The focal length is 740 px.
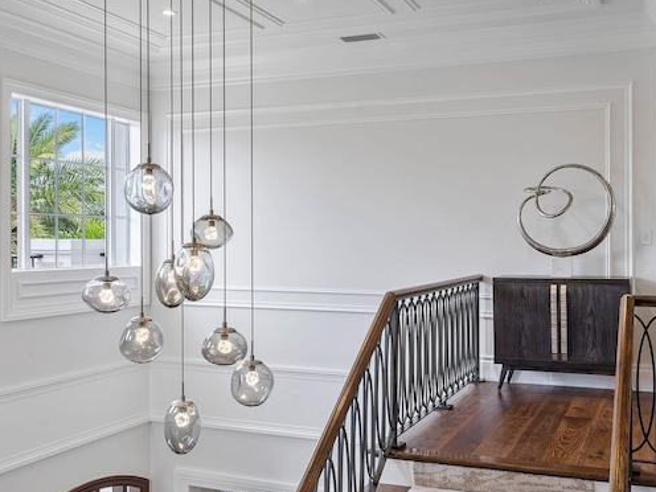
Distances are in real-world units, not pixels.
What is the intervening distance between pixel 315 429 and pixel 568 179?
287 cm

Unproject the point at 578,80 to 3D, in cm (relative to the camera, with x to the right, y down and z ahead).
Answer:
(185, -123, 537)

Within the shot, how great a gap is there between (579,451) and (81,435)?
393 centimetres

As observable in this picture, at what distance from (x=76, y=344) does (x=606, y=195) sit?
424cm

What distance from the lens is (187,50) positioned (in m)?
6.38

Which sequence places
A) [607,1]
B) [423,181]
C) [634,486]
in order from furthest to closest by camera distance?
[423,181] → [607,1] → [634,486]

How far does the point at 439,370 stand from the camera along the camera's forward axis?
4.88 m

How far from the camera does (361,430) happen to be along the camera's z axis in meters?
3.68

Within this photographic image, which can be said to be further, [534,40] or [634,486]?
[534,40]

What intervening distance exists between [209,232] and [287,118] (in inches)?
132

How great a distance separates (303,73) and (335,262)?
5.28 ft

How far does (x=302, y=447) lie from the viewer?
6.20 m

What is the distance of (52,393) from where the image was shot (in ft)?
18.7

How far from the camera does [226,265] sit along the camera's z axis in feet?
21.6

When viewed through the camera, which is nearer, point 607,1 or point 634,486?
point 634,486

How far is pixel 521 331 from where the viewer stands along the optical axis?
5.18 m

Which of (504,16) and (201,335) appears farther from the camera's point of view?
(201,335)

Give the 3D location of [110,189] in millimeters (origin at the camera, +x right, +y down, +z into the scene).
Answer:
(-1848, -477, 6373)

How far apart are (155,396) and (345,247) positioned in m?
2.28

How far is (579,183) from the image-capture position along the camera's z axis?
211 inches

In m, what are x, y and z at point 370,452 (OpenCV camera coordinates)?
(0.22, 1.07, 3.80)

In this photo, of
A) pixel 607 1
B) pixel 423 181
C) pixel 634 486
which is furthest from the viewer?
pixel 423 181

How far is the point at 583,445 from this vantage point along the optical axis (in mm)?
3911
